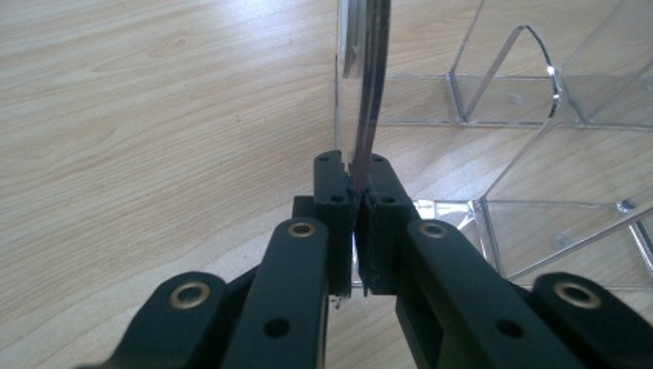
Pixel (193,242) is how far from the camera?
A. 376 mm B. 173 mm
B
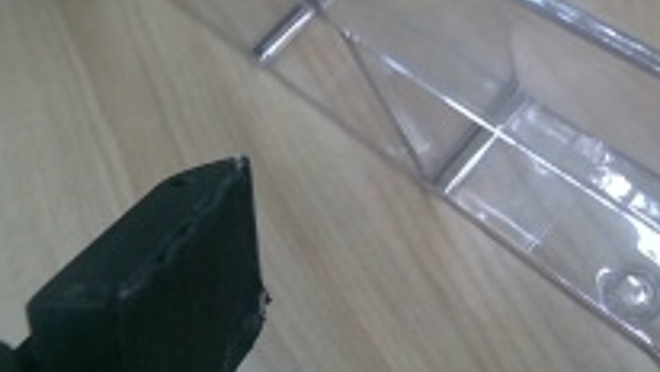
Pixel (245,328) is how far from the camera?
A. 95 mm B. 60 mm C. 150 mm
A
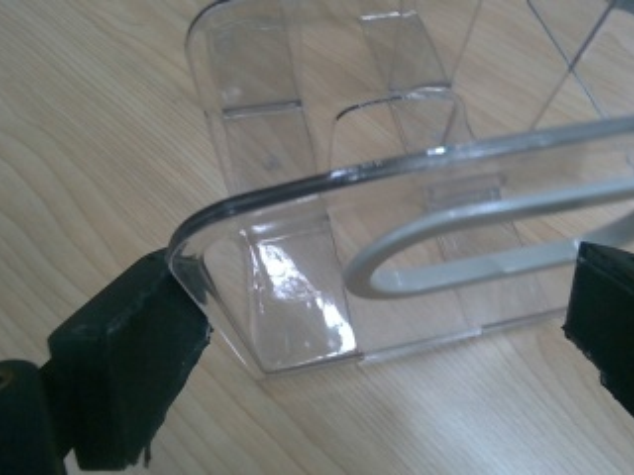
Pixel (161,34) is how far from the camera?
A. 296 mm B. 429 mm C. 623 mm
A
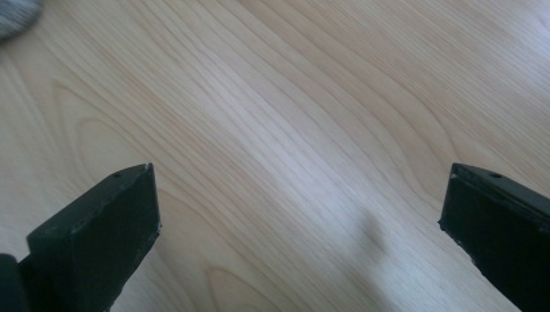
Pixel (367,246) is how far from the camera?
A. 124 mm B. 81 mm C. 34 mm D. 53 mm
A
